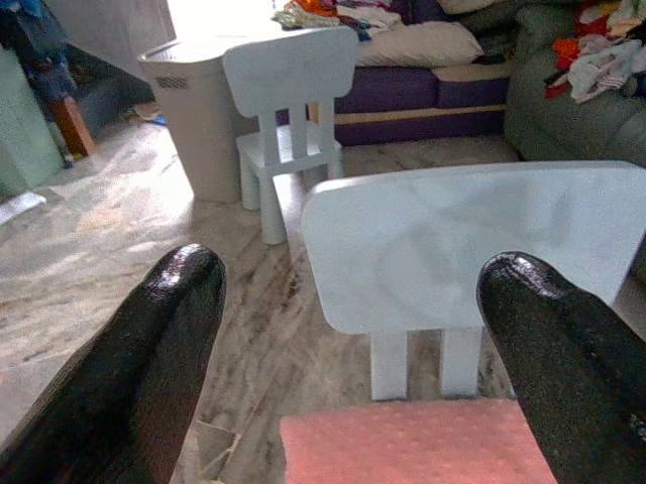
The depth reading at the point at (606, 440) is 6 cm.
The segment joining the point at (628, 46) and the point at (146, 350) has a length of 141 cm.
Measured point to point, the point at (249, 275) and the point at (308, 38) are 68 cm apart.
